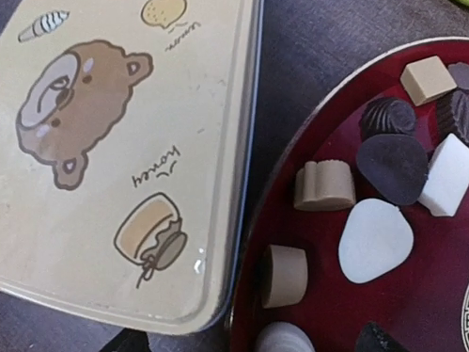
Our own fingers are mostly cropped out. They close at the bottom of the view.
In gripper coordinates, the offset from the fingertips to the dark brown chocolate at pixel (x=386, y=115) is 6 cm to the right, 6 cm up and 7 cm forward.
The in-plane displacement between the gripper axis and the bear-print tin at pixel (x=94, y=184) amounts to 5 cm to the left and 5 cm up.
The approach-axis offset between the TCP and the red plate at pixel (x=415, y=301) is 3 cm.
